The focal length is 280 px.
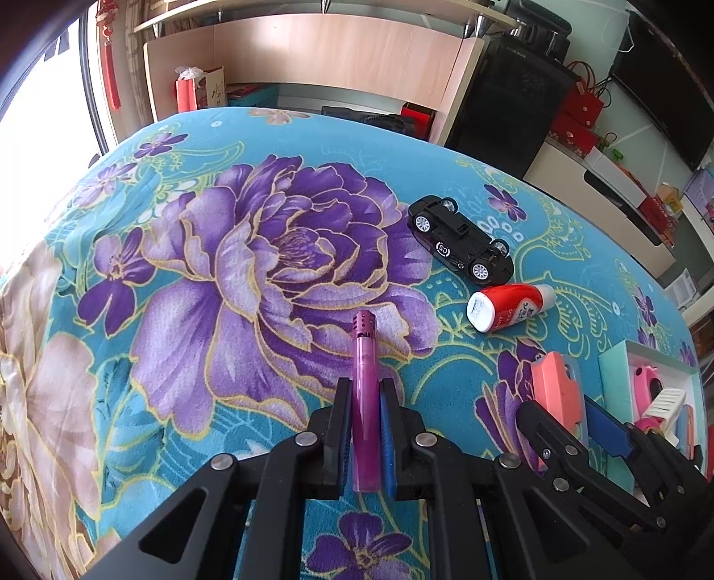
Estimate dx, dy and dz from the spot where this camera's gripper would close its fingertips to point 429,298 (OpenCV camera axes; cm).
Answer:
(3.9, -4.4, 2.2)

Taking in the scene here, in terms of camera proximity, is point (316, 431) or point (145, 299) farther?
point (145, 299)

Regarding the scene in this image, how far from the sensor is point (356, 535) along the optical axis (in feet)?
0.284

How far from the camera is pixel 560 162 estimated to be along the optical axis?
0.814m

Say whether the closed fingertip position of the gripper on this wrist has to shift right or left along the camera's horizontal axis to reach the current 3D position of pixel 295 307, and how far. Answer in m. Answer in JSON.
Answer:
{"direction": "left", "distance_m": 0.034}

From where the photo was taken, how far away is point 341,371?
124 mm

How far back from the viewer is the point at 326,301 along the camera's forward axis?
141 millimetres

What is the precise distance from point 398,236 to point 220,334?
12.2cm

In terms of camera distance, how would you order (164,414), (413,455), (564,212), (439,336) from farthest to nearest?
(564,212), (439,336), (164,414), (413,455)

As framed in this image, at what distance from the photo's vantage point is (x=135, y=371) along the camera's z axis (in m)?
0.102

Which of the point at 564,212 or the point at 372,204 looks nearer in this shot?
the point at 372,204

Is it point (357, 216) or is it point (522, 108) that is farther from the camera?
point (522, 108)

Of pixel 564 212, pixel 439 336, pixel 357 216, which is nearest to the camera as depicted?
pixel 439 336

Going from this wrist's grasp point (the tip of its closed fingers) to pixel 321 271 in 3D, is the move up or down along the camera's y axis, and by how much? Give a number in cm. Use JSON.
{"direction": "up", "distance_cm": 5.8}

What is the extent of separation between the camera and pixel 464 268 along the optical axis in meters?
0.150

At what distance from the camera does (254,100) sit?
3.224 feet

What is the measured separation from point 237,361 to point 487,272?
13.9 cm

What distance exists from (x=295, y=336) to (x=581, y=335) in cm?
20.8

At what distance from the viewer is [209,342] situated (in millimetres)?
118

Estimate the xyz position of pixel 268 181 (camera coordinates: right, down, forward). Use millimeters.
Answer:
(-70, -100, 180)

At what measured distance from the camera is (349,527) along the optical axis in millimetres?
88

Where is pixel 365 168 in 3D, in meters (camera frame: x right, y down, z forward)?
(0.003, -0.121, 0.205)

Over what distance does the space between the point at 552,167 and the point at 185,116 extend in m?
1.291

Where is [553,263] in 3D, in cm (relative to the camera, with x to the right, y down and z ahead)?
(16.3, -4.3, 19.0)

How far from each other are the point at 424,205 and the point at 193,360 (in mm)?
156

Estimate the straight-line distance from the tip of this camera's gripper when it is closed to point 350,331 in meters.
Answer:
0.028

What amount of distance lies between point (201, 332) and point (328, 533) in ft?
0.359
